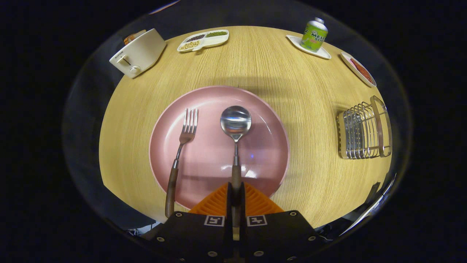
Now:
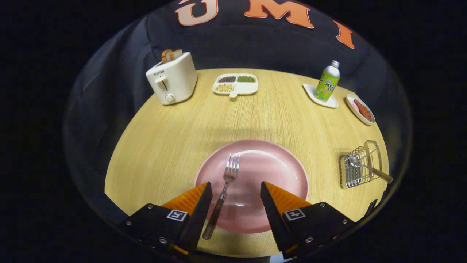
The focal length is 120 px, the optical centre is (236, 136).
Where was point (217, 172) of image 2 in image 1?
[174, 133]
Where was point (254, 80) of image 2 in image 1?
[226, 33]
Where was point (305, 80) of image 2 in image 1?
[289, 33]
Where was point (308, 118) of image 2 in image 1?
[291, 63]
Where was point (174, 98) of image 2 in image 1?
[138, 69]
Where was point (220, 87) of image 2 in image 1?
[185, 46]
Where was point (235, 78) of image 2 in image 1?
[204, 35]
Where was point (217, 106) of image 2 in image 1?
[181, 63]
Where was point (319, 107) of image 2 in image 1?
[307, 55]
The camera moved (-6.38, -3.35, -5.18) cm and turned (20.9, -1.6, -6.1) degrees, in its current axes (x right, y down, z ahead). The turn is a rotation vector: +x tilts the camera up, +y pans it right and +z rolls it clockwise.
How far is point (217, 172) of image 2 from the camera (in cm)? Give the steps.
Match in image 1: (174, 133)
Lens distortion: too large to triangulate
Depth by eye: about 22.7 cm
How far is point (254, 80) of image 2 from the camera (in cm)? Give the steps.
Match in image 1: (226, 33)
Lens distortion: too large to triangulate
Depth by eye: about 42.9 cm
